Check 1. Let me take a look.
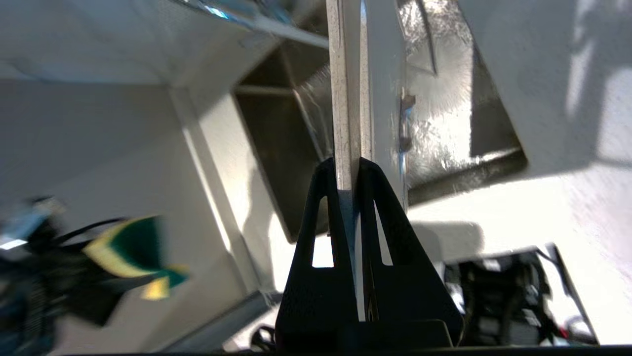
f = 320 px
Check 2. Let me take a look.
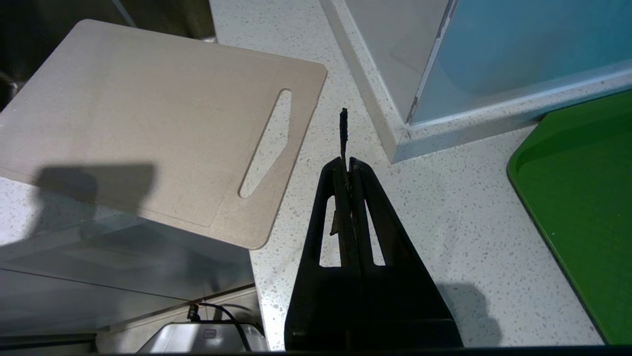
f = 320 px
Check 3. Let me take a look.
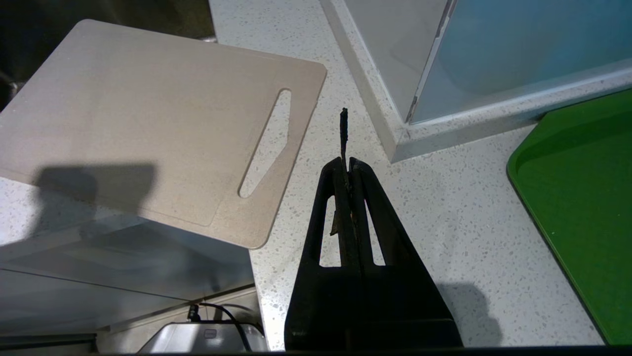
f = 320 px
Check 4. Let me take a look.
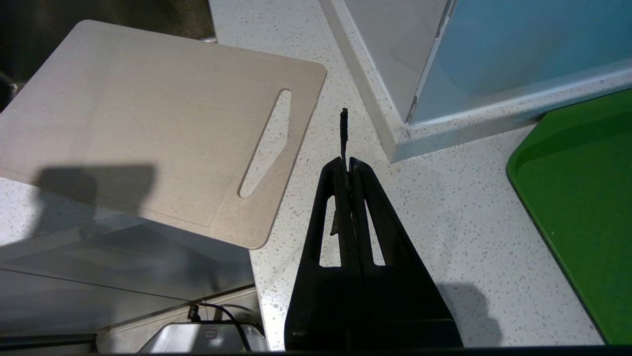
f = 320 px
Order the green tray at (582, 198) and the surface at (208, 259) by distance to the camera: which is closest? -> Between the surface at (208, 259) and the green tray at (582, 198), the nearer to the camera turns out to be the green tray at (582, 198).
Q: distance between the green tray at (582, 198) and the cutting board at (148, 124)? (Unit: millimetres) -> The 3D distance between the green tray at (582, 198) and the cutting board at (148, 124) comes to 483 mm.
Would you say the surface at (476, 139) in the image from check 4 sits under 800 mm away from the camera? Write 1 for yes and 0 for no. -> 1
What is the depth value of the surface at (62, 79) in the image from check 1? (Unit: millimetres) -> The distance from the camera to the surface at (62, 79) in the image from check 1 is 692 mm.
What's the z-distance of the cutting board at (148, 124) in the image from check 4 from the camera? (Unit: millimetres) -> The z-distance from the camera to the cutting board at (148, 124) in the image from check 4 is 377 mm.
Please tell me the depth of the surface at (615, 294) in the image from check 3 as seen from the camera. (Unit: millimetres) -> In camera coordinates, the surface at (615, 294) in the image from check 3 has a depth of 282 mm.
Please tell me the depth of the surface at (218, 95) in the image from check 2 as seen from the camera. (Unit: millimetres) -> The camera is separated from the surface at (218, 95) in the image from check 2 by 390 mm.
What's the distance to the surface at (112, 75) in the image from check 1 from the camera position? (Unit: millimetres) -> Seen from the camera, the surface at (112, 75) in the image from check 1 lies at a depth of 749 mm.
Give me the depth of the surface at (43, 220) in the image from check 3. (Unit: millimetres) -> The surface at (43, 220) in the image from check 3 sits 336 mm from the camera.
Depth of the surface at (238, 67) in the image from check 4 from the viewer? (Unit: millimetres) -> Seen from the camera, the surface at (238, 67) in the image from check 4 lies at a depth of 408 mm.
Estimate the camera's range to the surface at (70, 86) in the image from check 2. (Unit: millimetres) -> The estimated depth of the surface at (70, 86) in the image from check 2 from the camera is 408 mm.
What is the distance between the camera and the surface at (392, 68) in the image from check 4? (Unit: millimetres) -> The range from the camera to the surface at (392, 68) in the image from check 4 is 293 mm.
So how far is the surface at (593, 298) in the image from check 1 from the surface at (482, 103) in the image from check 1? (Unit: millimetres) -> The surface at (482, 103) in the image from check 1 lies at a distance from the surface at (593, 298) in the image from check 1 of about 373 mm.
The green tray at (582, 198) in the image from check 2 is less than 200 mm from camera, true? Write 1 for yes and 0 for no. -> 0
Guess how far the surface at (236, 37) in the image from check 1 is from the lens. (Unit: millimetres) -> Along the camera's viewing axis, the surface at (236, 37) in the image from check 1 is 742 mm out.
